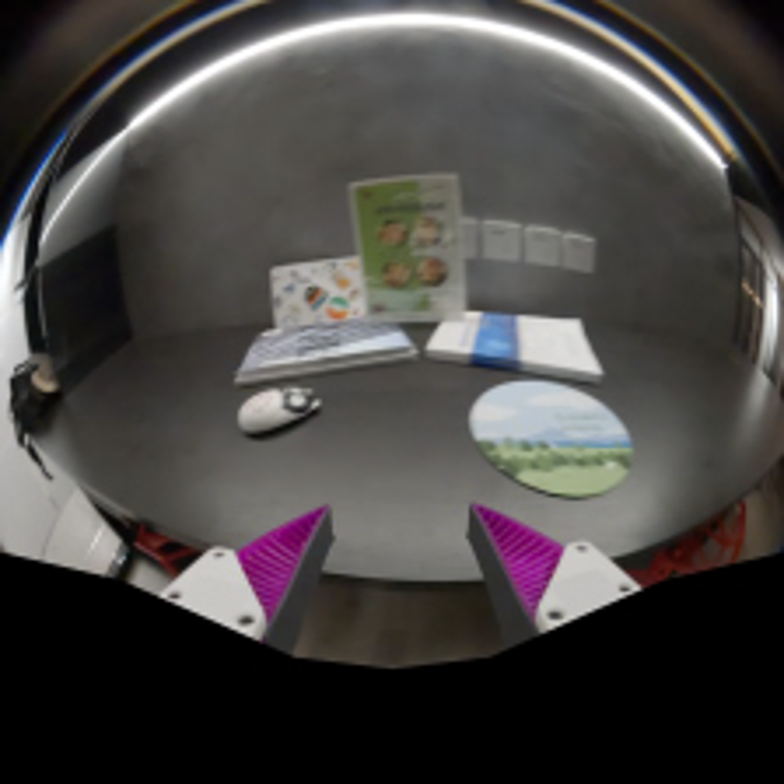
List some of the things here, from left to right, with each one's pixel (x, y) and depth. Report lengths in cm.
white computer mouse: [278, 407]; 34.9 cm
white patterned card: [302, 292]; 65.6 cm
green menu sign: [407, 232]; 55.0 cm
white wall socket: [470, 229]; 59.4 cm
white wall socket: [502, 239]; 59.5 cm
white paper stack: [540, 344]; 50.3 cm
white wall socket: [544, 246]; 58.7 cm
round landscape mouse pad: [551, 439]; 31.7 cm
white wall socket: [579, 253]; 57.9 cm

